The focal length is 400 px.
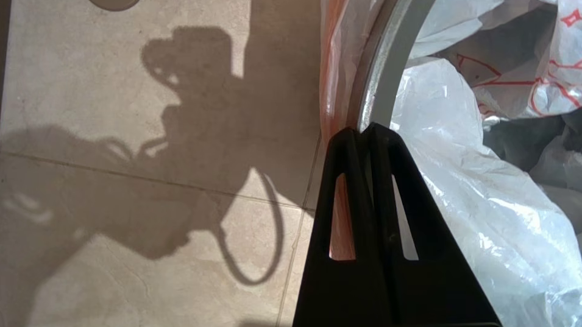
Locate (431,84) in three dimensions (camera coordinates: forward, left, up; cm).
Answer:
(16.0, -5.9, 3.3)

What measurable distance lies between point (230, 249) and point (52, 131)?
0.689 ft

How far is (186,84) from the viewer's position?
399 millimetres

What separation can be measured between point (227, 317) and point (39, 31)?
343 millimetres

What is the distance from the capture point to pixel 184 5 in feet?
1.26

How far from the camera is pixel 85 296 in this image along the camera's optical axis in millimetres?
444

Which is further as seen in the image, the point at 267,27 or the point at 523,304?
the point at 267,27

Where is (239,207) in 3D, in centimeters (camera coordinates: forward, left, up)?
(42.5, 5.3, -4.7)

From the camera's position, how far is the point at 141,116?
404mm

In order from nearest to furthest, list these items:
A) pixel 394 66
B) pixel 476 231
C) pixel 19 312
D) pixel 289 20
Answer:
pixel 394 66
pixel 476 231
pixel 289 20
pixel 19 312

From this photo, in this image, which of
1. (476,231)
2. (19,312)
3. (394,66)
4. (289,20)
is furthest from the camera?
(19,312)

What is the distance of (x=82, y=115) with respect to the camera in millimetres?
404

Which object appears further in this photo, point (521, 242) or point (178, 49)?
point (178, 49)

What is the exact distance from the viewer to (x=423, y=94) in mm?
157

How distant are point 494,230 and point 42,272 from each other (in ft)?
1.47

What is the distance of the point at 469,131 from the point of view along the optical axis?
16.9cm

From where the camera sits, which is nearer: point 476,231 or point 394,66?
point 394,66

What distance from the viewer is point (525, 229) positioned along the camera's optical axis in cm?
16.6

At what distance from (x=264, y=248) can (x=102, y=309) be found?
18.6cm

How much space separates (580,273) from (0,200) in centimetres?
49.1

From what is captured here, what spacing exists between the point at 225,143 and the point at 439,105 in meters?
0.28

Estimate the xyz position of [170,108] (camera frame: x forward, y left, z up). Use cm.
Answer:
(40.3, 11.8, 5.5)

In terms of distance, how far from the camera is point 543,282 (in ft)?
0.55
